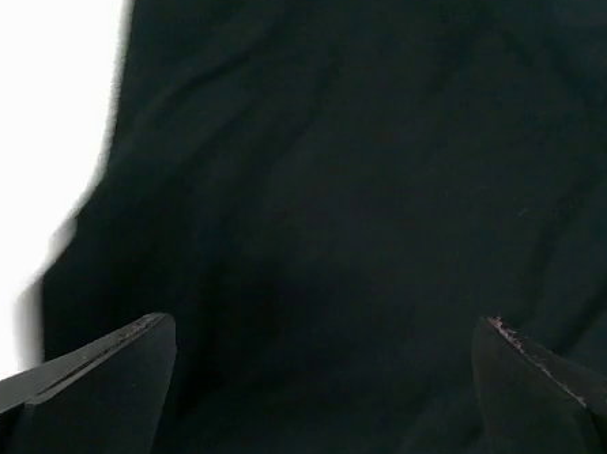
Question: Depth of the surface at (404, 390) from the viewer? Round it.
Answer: ~27 cm

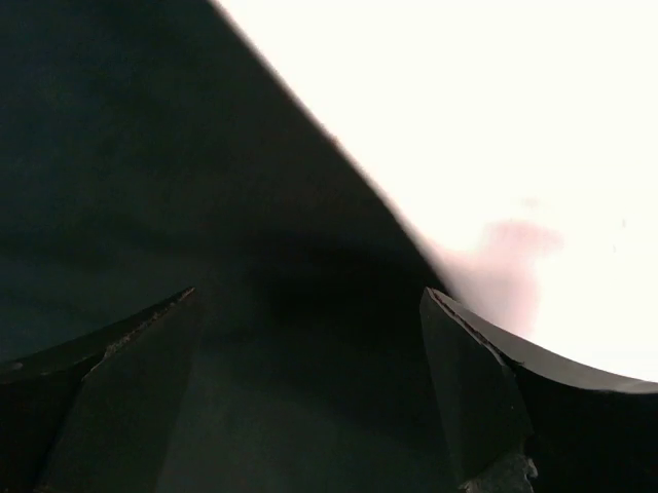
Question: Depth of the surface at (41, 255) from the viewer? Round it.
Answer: ~23 cm

